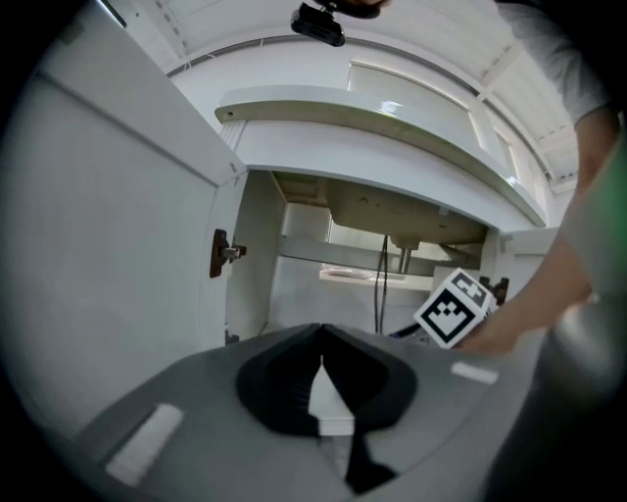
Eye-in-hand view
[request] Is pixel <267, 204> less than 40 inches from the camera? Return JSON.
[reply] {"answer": true}
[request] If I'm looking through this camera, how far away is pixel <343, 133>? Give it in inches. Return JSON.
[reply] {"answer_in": 6.9}
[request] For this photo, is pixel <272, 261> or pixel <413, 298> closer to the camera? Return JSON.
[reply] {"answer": "pixel <272, 261>"}
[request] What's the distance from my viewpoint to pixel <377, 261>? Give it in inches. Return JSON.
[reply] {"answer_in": 23.8}
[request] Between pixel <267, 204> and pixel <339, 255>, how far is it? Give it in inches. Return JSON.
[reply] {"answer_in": 13.7}
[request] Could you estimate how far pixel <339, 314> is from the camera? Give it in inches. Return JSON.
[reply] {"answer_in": 24.4}
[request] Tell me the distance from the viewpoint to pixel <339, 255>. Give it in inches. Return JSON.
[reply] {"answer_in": 23.6}
